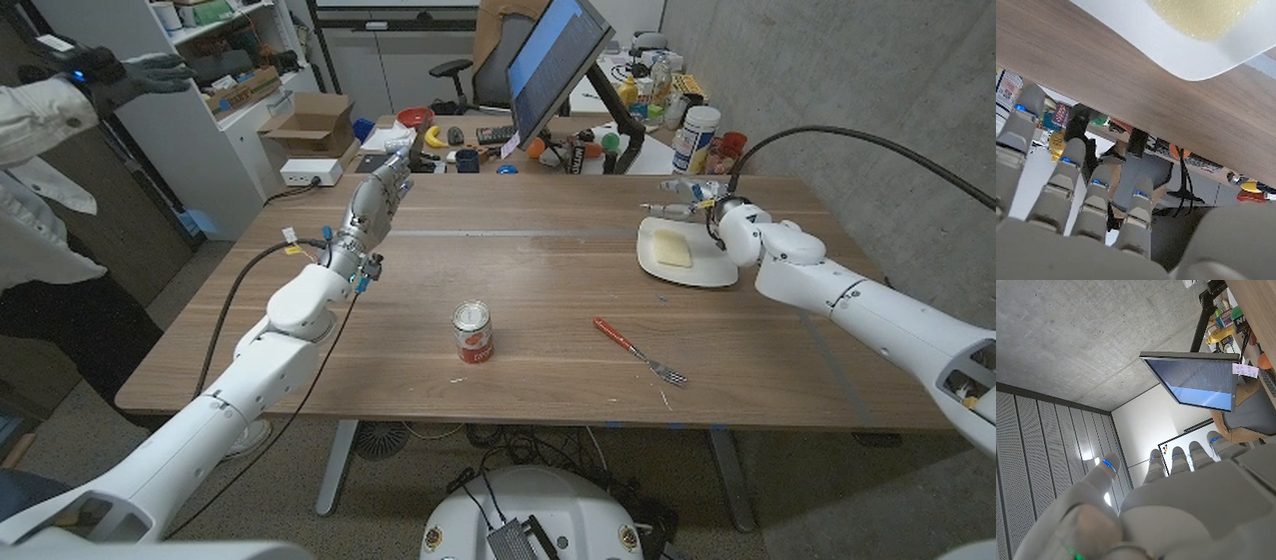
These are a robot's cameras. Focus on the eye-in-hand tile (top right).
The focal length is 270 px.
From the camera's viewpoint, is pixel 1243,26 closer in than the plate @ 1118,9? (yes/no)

Yes

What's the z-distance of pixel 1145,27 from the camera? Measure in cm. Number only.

20.4

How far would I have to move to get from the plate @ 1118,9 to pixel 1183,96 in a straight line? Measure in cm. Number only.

13.4

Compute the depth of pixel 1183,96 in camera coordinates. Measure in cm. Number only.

31.1

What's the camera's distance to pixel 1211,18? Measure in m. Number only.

0.154

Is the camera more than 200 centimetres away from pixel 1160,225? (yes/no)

No

